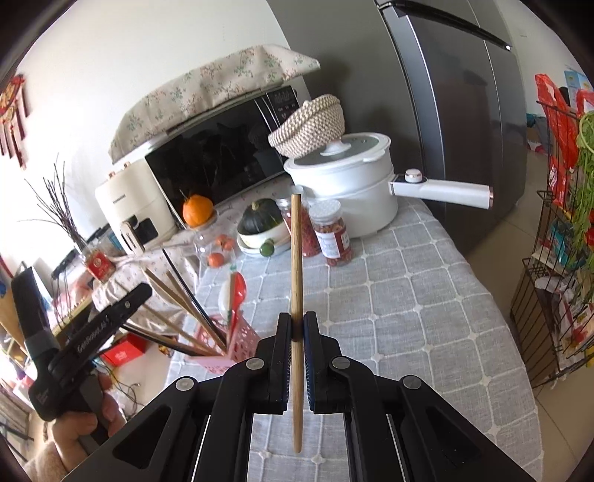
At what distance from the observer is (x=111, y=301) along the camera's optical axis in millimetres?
593

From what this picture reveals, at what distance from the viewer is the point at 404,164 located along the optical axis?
0.543 m

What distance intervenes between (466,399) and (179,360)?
1.591 ft

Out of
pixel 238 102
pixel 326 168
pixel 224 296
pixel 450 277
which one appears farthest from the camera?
pixel 238 102

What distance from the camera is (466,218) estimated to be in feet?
1.793

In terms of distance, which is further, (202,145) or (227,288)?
(202,145)

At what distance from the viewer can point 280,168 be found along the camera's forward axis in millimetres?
621

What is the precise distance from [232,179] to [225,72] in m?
0.306

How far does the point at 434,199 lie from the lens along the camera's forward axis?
360mm

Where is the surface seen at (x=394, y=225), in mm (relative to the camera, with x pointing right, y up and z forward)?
(206, 76, 461)

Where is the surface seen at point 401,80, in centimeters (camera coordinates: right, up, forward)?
(23.6, 41.2, 36.1)

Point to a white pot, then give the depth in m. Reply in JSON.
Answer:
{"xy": [349, 189], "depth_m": 0.390}

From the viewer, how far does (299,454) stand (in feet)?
0.676

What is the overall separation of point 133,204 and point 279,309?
0.552 meters

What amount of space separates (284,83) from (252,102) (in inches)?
4.26

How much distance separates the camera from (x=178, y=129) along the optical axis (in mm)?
455

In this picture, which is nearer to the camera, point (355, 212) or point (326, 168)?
point (326, 168)

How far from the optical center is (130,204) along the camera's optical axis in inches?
21.29
